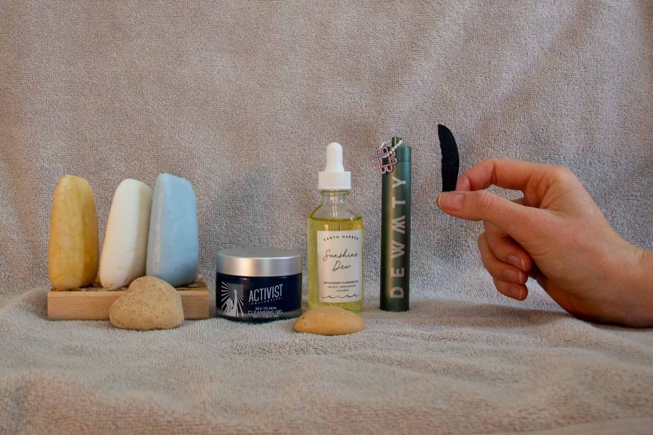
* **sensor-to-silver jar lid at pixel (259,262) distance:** 0.62 metres
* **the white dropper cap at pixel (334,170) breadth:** 0.02 metres
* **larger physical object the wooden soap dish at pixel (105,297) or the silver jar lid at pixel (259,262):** the wooden soap dish
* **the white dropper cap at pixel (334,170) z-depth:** 0.67 metres
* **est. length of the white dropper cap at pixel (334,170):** 0.03 metres
